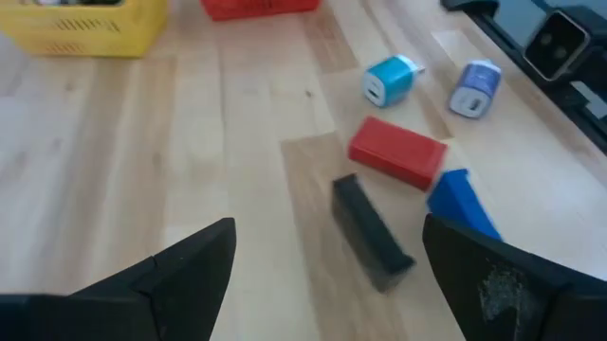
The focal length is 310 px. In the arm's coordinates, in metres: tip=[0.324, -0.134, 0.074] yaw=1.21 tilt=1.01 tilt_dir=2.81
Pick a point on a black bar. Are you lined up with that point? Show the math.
Black bar: at (373, 232)
Where the gripper would land if it went straight down: (330, 296)
Error right in the picture ≈ 0.022 m
Error up in the picture ≈ 0.021 m
Picture right, in the arm's axes = (cos(yaw), sin(yaw)) = (cos(1.21), sin(1.21)) = (0.353, 0.936)
Picture up, in the arm's axes = (-sin(yaw), cos(yaw)) = (-0.936, 0.353)
Move = error right × picture right + error up × picture up = 0.022 × (0.353, 0.936) + 0.021 × (-0.936, 0.353) = (-0.012, 0.028) m
New position = tip + move = (0.324, -0.134) + (-0.012, 0.028) = (0.312, -0.106) m
Distance to move = √((-0.012)² + 0.028²) = 0.030 m
Lined up (within 0.02 m)? 0.030 ≥ 0.02, so no
